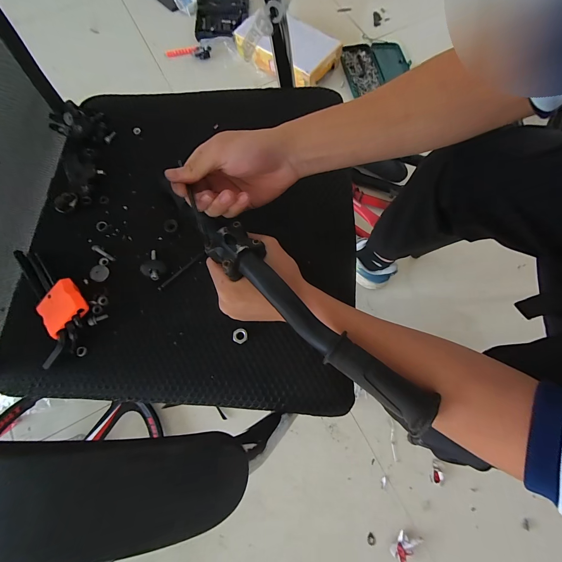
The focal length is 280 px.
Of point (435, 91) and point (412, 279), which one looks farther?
point (412, 279)

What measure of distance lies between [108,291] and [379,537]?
31.51 inches

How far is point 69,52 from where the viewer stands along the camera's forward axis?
2.891 ft

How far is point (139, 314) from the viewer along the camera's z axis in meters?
0.34

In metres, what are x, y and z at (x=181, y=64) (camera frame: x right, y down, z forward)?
(-0.374, -0.820, 1.043)

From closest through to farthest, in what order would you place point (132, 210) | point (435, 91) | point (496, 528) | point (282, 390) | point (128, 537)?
point (128, 537), point (435, 91), point (282, 390), point (132, 210), point (496, 528)

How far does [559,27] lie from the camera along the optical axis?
0.78 meters

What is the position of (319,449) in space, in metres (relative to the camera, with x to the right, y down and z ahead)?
(0.099, 0.426, 0.700)

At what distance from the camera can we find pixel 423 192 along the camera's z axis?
16.62 inches

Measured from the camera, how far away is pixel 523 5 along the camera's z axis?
0.80 metres

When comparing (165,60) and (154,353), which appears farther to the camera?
(165,60)

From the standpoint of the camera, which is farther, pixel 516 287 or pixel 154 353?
pixel 516 287

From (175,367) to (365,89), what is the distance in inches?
46.05

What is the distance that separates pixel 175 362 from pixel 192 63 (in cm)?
118.0

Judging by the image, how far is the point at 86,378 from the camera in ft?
1.05

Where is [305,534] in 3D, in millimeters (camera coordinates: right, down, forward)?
(58, 604, 657)

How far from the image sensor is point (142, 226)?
377mm

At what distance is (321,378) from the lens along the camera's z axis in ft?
1.02

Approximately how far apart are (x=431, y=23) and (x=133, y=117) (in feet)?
4.38

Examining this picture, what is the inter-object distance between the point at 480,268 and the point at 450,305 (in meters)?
0.13

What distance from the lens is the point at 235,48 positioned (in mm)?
1027

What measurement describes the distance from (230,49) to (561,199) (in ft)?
3.77

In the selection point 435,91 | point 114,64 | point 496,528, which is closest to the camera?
point 435,91
